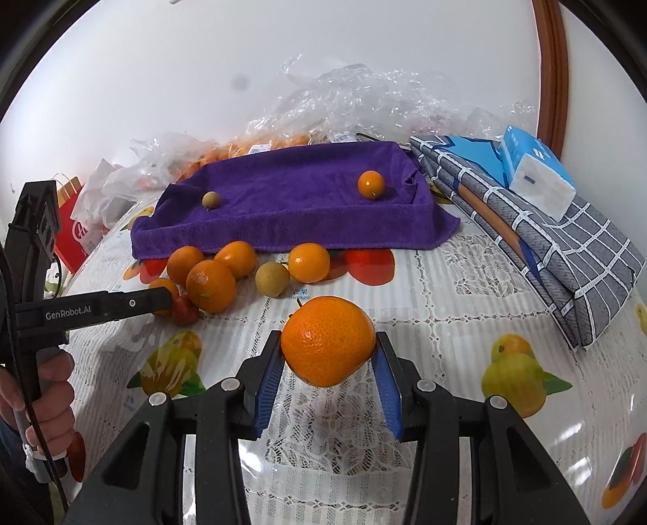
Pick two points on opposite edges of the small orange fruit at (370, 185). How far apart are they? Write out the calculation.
Real size ≈ 3.1 cm
Edge pixels: (357, 185), (385, 185)
Size in the image = 385 - 357 = 28 px
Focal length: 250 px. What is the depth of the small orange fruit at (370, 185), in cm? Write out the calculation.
Distance = focal length * real size / size in the image = 250 * 3.1 / 28 = 27.7 cm
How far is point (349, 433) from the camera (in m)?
0.114
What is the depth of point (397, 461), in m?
0.099
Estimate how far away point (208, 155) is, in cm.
43.6
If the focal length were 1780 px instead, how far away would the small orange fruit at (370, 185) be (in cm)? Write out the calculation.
Distance = focal length * real size / size in the image = 1780 * 3.1 / 28 = 197.1 cm
